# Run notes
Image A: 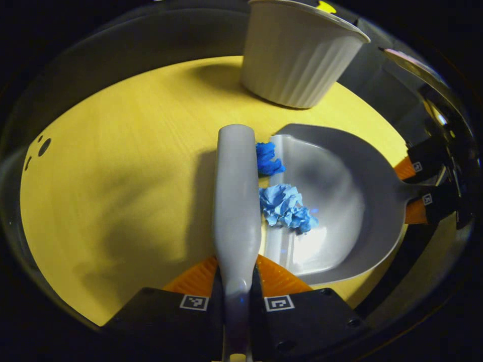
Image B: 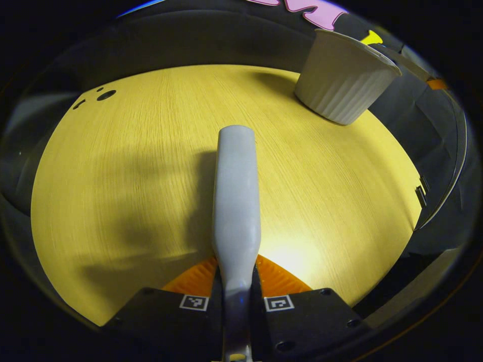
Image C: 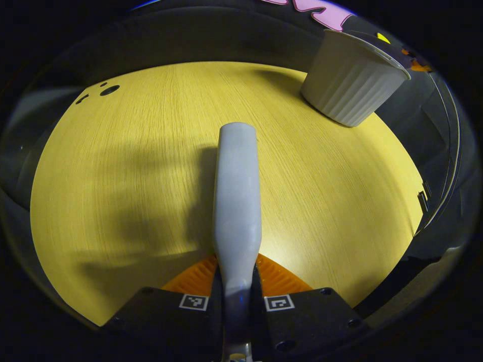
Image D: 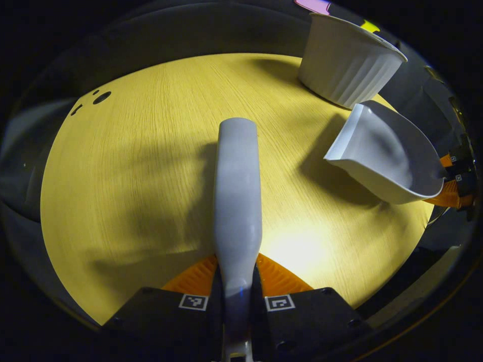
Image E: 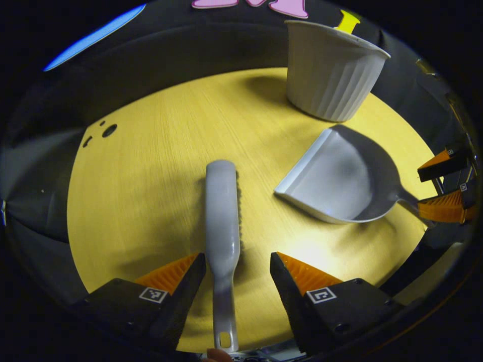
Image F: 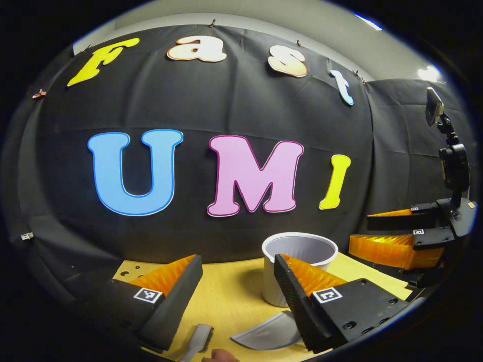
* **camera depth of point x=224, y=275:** 20.9 inches.
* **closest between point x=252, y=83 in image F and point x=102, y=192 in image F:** Point x=102, y=192 in image F.
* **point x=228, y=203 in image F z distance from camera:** 20.9 inches.
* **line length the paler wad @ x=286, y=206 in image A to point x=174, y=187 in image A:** 4.7 inches.
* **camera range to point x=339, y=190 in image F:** 27.0 inches.
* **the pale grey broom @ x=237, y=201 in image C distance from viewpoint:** 4.5 inches.
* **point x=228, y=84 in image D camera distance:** 9.2 inches.
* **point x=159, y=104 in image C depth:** 8.0 inches.
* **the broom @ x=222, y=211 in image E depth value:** 6.8 inches.
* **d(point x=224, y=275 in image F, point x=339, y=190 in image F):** 26.8 inches.
